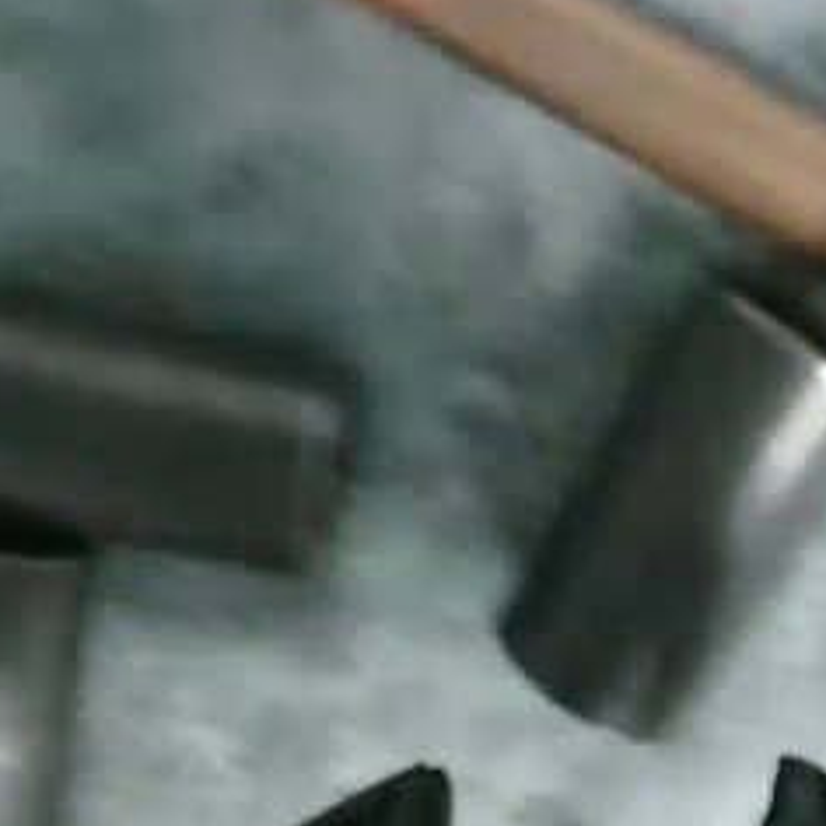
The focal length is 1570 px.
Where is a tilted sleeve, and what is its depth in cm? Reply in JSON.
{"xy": [680, 509], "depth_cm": 11.6}
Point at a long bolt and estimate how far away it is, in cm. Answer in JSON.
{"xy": [561, 33], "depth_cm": 11.3}
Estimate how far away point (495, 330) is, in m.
0.13
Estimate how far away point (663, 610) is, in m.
0.12
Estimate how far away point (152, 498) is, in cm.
11.9
